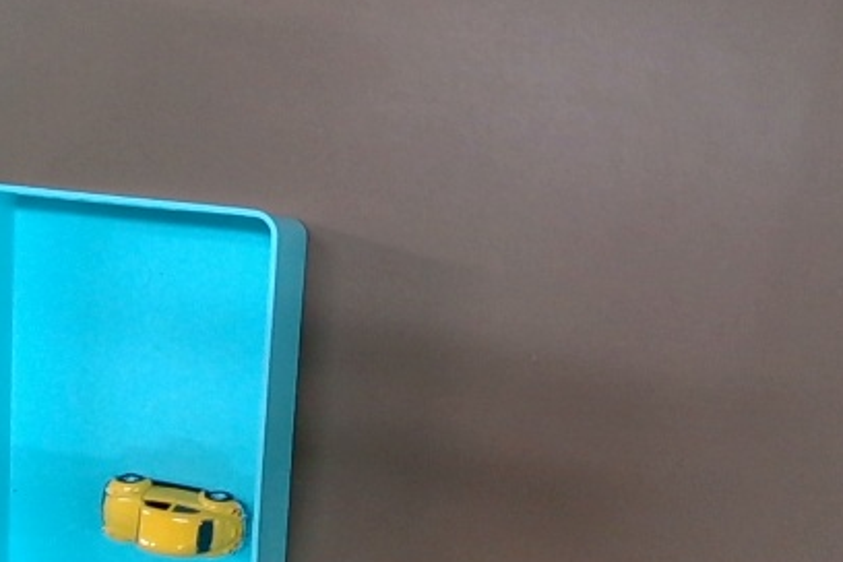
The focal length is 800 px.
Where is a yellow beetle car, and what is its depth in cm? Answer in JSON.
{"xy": [178, 521], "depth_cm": 57.1}
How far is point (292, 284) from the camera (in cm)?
54.5
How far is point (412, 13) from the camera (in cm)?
55.7
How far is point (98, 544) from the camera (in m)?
0.62
